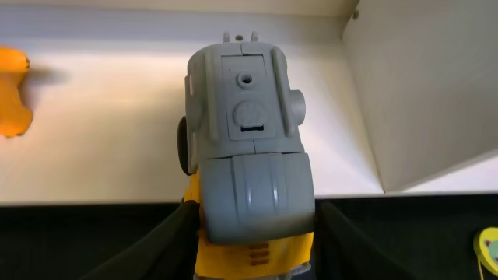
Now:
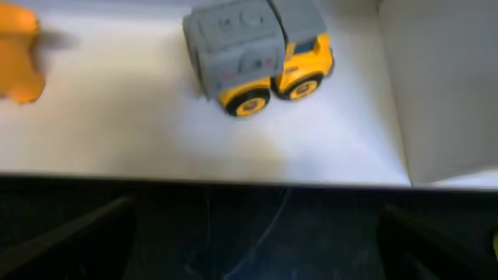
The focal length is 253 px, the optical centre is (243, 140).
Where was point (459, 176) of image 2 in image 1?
[422, 182]
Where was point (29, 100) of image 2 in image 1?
[16, 134]
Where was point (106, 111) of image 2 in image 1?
[92, 140]
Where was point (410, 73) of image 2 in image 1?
[373, 92]
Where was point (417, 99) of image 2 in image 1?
[381, 115]
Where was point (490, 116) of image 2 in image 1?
[438, 127]
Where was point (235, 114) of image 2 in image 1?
hidden
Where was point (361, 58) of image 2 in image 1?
[330, 81]
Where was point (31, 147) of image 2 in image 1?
[17, 179]
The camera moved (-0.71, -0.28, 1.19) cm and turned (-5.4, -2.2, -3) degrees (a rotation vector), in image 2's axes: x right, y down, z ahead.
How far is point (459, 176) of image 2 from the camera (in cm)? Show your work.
In image 1: (422, 182)
Lens distortion: small
Without the rotation = (422, 182) rotated by (5.4, 2.2, 3) degrees = (433, 168)
Disparity in x = 433 - 459 = -26 px
Pixels from centre = 433 - 243 = 190 px
Depth = (focal length * move right - pixels from centre * move ahead) / disparity = (253 * (-0.71) - 190 * 1.19) / (-26) = (-179.63 - 226.1) / (-26) = -405.73 / (-26) = 15.6 cm
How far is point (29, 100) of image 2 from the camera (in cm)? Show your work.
In image 1: (16, 134)
Lens distortion: small
Without the rotation = (16, 134) rotated by (5.4, 2.2, 3) degrees = (32, 99)
Disparity in x = 32 - 29 = 3 px, too small to triangulate
Estimated depth: about 18.3 cm
